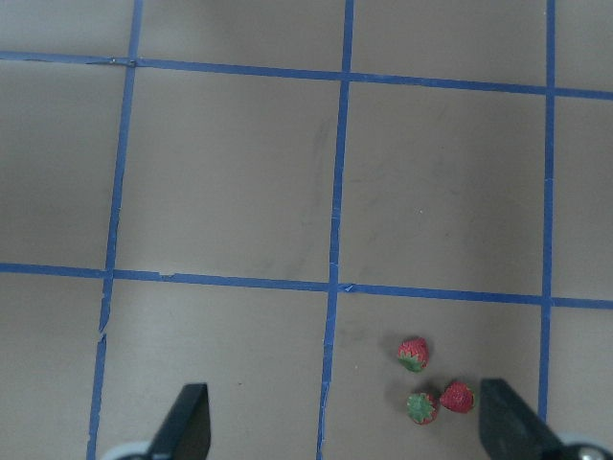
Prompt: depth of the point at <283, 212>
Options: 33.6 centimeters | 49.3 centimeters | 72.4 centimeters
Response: 49.3 centimeters

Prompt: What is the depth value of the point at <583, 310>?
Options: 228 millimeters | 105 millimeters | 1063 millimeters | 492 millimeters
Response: 492 millimeters

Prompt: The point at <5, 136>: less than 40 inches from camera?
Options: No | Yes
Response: Yes

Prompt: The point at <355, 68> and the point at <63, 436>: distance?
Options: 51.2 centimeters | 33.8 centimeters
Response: 51.2 centimeters

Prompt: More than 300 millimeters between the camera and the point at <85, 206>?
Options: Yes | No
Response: Yes

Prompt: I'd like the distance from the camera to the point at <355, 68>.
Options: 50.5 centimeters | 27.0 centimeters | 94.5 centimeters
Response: 50.5 centimeters

